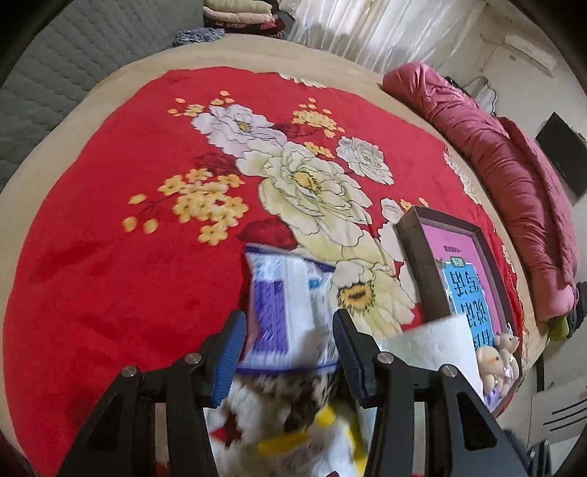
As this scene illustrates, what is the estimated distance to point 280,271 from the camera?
0.535 feet

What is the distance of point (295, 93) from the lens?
39.3 centimetres

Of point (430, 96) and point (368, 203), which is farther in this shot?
point (430, 96)

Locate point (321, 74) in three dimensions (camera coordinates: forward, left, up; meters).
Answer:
(0.587, -0.106, 0.629)

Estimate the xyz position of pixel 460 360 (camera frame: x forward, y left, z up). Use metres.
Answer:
(0.117, -0.124, -0.076)

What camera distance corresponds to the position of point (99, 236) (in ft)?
0.489

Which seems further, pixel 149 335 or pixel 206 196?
pixel 206 196

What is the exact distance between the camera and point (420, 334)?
0.436 feet

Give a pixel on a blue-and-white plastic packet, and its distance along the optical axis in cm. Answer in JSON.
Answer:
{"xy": [283, 305], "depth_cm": 14.3}

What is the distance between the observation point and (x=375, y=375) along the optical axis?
0.071m

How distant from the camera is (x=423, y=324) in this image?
8.16 inches

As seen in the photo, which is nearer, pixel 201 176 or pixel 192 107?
pixel 201 176

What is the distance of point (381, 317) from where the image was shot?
0.641 ft

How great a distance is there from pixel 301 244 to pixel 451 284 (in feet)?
0.708

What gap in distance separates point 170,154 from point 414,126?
0.675 metres

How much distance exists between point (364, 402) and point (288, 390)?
2.32 inches

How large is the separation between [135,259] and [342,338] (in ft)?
0.545

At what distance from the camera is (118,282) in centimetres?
14.1
